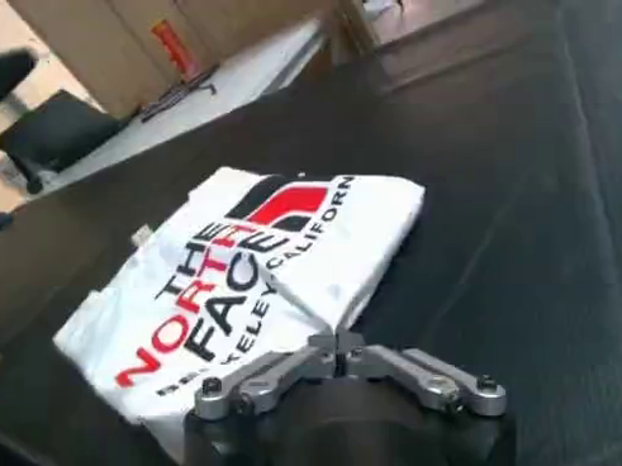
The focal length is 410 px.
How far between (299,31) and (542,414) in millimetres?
1174

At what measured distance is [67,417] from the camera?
0.322 metres

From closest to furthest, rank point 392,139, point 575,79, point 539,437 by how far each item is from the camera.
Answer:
point 539,437 < point 575,79 < point 392,139

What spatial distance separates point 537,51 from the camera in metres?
0.356

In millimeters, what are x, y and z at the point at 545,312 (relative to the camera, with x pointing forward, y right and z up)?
(175, 101, -34)

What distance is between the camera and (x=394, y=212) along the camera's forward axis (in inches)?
10.34

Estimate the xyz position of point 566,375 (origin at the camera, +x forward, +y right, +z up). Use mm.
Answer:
(152, 96, -54)

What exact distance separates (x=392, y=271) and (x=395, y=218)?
3.4 centimetres

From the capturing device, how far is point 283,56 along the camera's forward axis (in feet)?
3.357

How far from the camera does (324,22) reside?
45.78 inches

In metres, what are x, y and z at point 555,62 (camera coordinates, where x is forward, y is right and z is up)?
(0.325, 0.195, 0.135)

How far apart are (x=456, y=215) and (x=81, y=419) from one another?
12.17 inches

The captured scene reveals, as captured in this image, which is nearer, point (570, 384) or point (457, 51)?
point (570, 384)

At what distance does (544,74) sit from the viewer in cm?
32.2

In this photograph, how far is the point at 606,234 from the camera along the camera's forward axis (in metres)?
0.187

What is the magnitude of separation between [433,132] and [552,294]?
203 mm

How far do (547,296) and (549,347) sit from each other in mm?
26

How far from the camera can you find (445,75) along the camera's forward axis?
421mm

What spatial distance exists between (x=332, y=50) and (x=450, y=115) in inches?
37.71

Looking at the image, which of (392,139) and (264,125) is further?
(264,125)

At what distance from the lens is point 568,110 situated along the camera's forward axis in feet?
0.894

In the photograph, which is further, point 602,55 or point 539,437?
point 602,55

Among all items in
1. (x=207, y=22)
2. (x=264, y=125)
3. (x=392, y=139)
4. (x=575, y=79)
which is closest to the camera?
(x=575, y=79)
